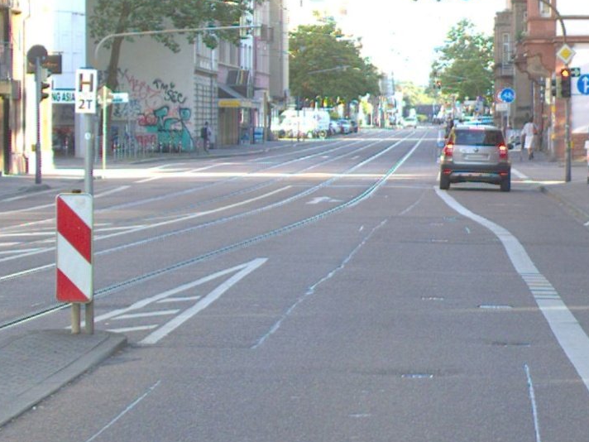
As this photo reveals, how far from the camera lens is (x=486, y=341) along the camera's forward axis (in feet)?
67.7

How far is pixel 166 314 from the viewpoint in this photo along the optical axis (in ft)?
75.6

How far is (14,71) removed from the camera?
264 ft

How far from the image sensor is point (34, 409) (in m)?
14.8

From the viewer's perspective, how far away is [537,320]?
2275 centimetres

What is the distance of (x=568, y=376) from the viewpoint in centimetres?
1712

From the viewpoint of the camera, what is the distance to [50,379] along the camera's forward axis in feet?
54.8
